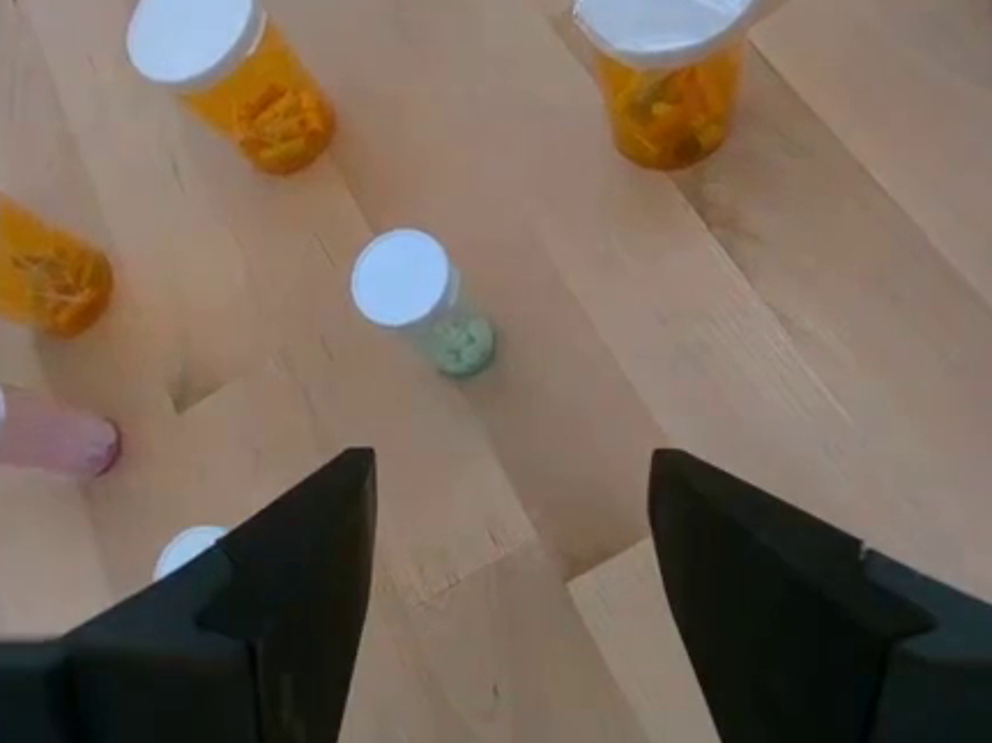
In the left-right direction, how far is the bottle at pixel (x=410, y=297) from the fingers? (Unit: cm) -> left by 1.9 centimeters
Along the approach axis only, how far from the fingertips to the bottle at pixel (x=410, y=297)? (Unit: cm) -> about 8.3 centimeters
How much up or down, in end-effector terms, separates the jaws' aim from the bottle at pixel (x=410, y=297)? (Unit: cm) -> up by 0.2 centimeters
